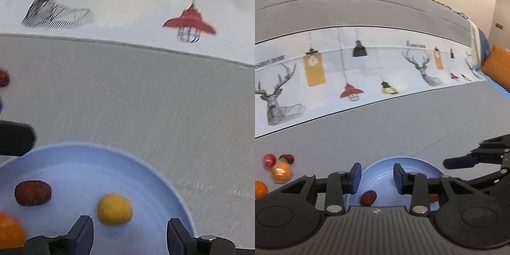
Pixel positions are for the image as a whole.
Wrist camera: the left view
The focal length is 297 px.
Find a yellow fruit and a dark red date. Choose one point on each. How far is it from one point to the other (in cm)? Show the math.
Yellow fruit: pixel (114, 208), depth: about 23.2 cm
Dark red date: pixel (32, 193), depth: about 24.5 cm
Offset across the image: about 7.2 cm
Depth offset = 24.5 - 23.2 = 1.3 cm
Total distance = sqrt(offset across the image^2 + depth offset^2) = sqrt(7.2^2 + 1.3^2) = 7.3 cm
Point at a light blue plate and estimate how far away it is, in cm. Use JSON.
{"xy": [165, 190], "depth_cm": 24.2}
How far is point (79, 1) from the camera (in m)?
0.450
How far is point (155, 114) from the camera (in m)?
0.325
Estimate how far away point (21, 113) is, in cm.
32.4
